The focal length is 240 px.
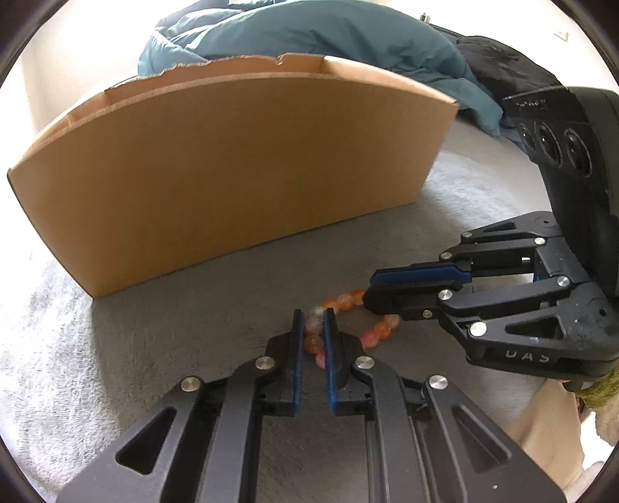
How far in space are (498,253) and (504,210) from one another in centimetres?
23.4

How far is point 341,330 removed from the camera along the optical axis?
128mm

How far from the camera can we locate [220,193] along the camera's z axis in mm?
110

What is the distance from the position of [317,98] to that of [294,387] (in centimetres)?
11.7

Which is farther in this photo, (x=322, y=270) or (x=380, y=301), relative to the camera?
(x=322, y=270)

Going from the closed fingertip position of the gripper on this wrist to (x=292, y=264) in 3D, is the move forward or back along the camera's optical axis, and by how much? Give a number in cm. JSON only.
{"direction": "forward", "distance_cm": 2.4}

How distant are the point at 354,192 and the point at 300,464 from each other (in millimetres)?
165

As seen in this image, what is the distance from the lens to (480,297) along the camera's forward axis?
9.3 centimetres

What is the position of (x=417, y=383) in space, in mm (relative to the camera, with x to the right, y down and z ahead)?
(39, 44, 71)

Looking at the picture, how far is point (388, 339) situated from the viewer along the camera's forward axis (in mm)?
123

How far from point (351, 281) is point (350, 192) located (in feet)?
0.200

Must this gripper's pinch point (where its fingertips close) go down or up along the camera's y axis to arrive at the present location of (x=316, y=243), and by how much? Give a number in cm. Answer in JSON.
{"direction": "up", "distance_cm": 4.7}

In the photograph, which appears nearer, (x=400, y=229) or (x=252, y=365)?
(x=252, y=365)

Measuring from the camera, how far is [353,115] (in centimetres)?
10.5

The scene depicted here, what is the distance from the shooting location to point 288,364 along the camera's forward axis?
7.9cm

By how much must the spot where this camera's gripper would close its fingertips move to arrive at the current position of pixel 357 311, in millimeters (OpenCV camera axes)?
(28, -6, 5)

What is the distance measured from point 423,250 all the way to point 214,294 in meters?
0.156

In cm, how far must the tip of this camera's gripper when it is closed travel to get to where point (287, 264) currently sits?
4.3

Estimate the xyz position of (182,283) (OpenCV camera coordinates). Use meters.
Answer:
(-0.080, 0.014, 0.134)

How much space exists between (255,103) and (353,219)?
0.127 m

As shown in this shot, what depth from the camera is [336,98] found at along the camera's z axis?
0.094 metres

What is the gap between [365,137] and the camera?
12.2 centimetres

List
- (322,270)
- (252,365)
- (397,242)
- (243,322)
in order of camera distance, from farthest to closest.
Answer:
(397,242)
(322,270)
(243,322)
(252,365)

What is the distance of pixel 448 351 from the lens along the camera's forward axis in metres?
0.118

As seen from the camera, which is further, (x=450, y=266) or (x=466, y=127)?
(x=466, y=127)

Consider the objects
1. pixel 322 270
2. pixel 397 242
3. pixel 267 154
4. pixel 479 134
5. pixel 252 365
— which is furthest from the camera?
pixel 479 134

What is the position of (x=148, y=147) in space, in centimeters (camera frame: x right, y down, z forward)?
(-6.4, -4.5, 7.1)
